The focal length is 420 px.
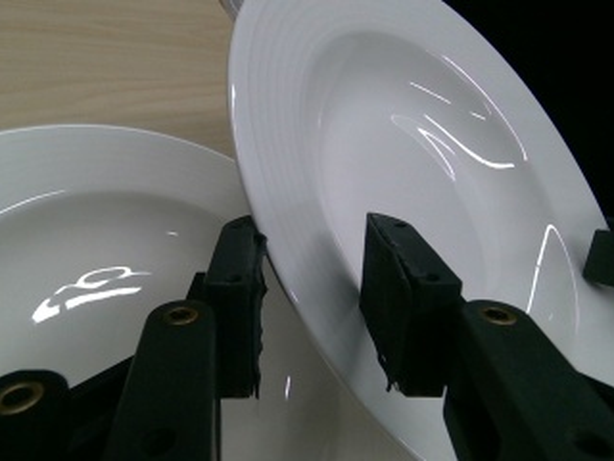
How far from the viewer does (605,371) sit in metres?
0.179

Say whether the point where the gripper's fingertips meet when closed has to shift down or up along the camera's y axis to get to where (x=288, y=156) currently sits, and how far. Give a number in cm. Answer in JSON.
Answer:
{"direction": "up", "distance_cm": 2.7}

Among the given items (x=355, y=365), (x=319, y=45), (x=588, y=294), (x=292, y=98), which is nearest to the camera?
(x=355, y=365)

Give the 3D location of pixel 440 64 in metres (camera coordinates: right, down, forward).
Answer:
(0.060, -0.076, 0.193)

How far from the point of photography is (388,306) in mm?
86

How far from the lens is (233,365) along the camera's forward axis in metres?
0.078

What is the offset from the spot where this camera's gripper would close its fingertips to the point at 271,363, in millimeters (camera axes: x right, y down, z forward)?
(-19, 54, 76)

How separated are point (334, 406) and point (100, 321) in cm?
10.5

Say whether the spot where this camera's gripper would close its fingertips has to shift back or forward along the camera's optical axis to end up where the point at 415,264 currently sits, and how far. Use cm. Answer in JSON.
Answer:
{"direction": "back", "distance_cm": 3.3}

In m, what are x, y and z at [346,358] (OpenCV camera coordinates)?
(0.009, 0.028, 0.094)

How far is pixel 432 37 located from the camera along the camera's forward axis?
193mm

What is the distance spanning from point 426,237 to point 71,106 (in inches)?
8.07

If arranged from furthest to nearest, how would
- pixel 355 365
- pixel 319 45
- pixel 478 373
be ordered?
pixel 319 45, pixel 355 365, pixel 478 373

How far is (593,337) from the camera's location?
187mm

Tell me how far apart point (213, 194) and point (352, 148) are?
0.221 feet

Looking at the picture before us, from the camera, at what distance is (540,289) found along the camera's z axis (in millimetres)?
194

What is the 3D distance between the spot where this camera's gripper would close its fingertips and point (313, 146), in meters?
0.044

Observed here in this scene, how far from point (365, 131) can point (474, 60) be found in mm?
77

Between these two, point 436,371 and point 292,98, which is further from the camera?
point 292,98

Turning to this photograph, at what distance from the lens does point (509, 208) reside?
0.205 m

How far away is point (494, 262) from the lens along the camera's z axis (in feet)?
0.635

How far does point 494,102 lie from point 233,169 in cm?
13.1

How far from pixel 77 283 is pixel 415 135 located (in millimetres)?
159

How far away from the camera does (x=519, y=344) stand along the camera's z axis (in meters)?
0.065

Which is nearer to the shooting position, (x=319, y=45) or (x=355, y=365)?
(x=355, y=365)

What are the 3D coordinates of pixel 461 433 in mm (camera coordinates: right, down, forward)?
(25, 33, 70)

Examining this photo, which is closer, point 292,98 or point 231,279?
point 231,279
